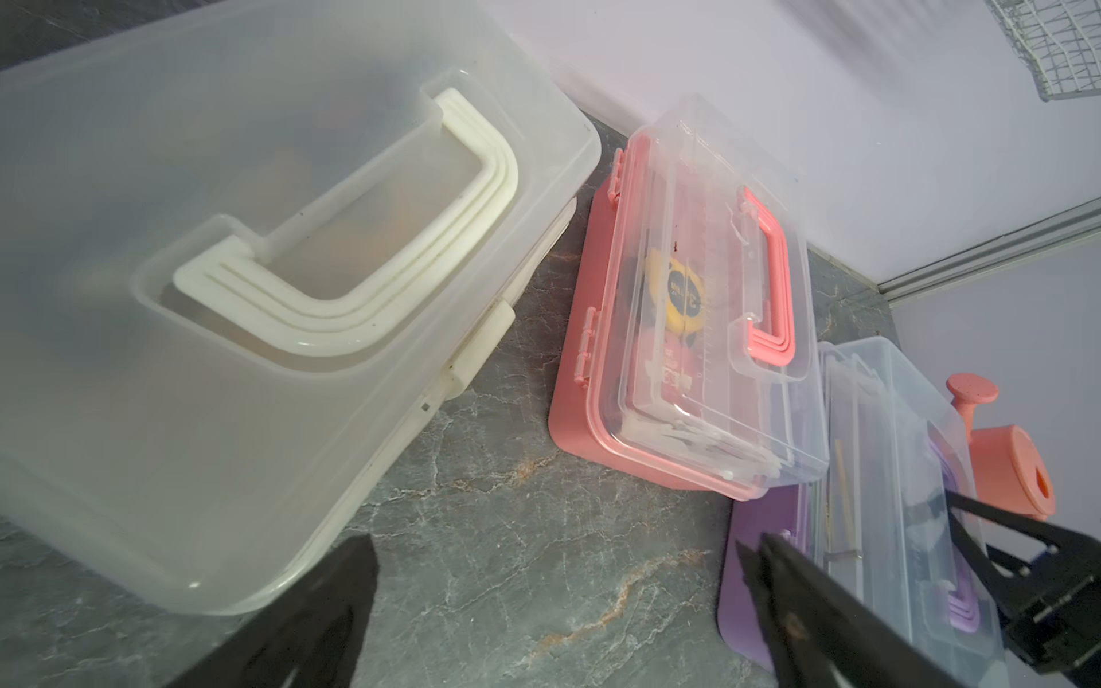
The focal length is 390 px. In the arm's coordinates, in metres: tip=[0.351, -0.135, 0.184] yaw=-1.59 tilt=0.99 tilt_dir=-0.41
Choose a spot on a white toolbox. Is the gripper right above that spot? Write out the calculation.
White toolbox: pixel (238, 358)
Spot straight below the gripper: (411, 536)
Gap right in the image: about -0.081 m
Gap up in the image: about 0.050 m
Image right, in the arm's axes = (cos(yaw), sin(yaw)) = (cos(-1.59), sin(-1.59)) = (-0.019, -1.000)
Image up, in the arm's axes = (-sin(yaw), cos(yaw)) = (1.000, -0.019)
Move = gap right * image right + gap up * image up = -0.081 * (-0.019, -1.000) + 0.050 * (1.000, -0.019) = (0.052, 0.080) m
Goal = tip + move = (0.351, -0.135) + (0.052, 0.080) = (0.403, -0.055) m
Distance to move = sqrt(0.052^2 + 0.080^2) = 0.095 m
Lined up (within 0.02 m)? 0.095 >= 0.02, so no
